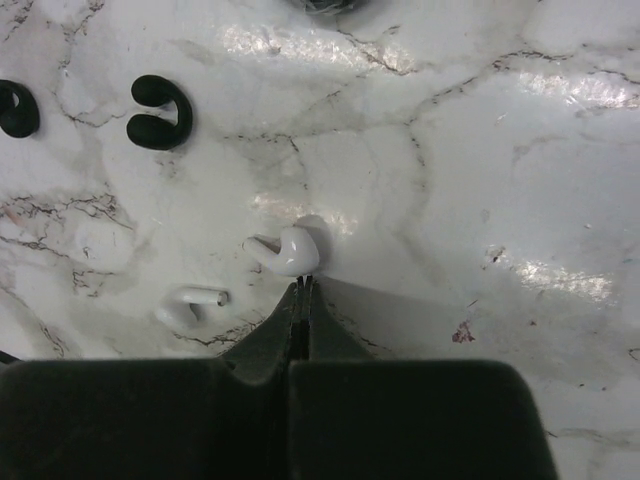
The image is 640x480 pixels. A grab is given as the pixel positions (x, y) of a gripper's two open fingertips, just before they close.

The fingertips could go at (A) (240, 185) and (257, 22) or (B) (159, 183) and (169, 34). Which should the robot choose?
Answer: B

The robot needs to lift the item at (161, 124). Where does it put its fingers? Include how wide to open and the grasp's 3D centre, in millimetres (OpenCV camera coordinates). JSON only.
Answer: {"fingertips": [[131, 24], [193, 196]], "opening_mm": 66, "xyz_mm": [-61, -49, 149]}

